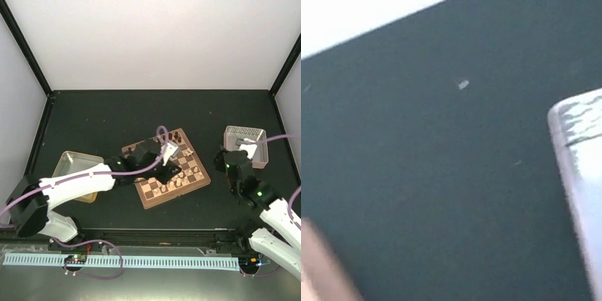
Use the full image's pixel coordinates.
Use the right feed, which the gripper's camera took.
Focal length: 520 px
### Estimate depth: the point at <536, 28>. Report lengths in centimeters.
49.5 cm.

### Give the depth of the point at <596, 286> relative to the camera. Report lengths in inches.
10.3 in.

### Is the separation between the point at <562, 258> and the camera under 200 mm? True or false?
False.

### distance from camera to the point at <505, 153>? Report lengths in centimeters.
40.3 cm.

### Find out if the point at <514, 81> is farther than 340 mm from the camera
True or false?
True.

